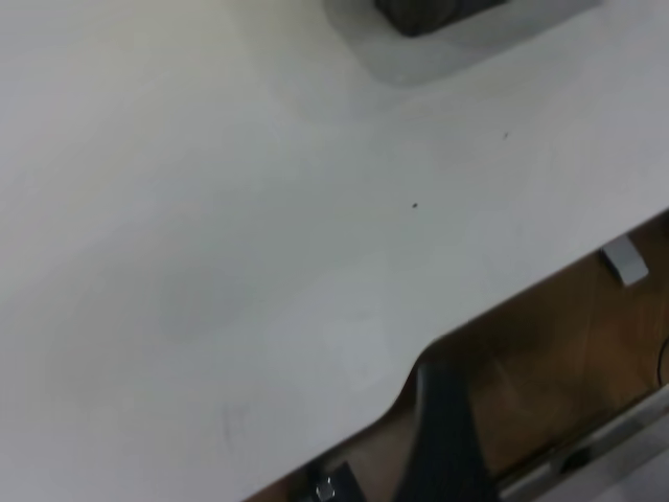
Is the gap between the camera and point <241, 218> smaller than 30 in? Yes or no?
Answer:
yes
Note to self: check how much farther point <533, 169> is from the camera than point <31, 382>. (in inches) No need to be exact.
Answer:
Subtracting the depth of point <31, 382> from that of point <533, 169> gives 3 in.
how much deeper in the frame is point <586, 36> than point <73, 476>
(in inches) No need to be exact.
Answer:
The depth gap between point <73, 476> and the farther point <586, 36> is 5 in.
